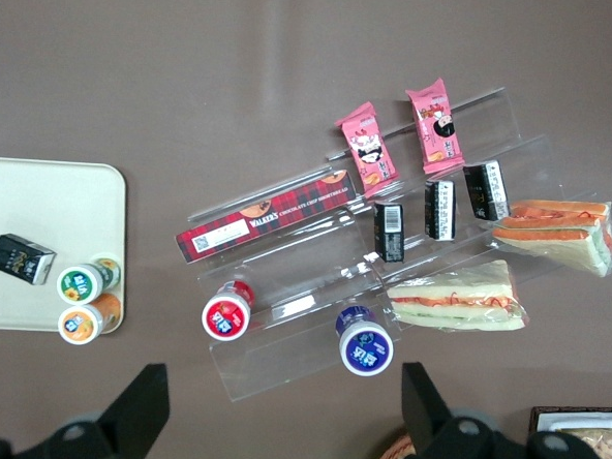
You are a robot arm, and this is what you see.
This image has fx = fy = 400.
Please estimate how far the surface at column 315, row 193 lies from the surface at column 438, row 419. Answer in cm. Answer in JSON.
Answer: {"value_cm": 42.2}
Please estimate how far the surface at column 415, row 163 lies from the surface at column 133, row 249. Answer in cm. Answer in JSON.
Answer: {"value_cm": 46.0}
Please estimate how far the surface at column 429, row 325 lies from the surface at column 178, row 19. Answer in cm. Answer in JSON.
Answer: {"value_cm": 55.6}
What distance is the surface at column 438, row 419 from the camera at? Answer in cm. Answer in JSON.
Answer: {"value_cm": 10.3}
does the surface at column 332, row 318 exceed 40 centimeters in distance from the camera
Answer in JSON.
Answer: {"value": true}
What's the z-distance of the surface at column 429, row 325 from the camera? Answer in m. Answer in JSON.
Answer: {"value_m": 0.456}
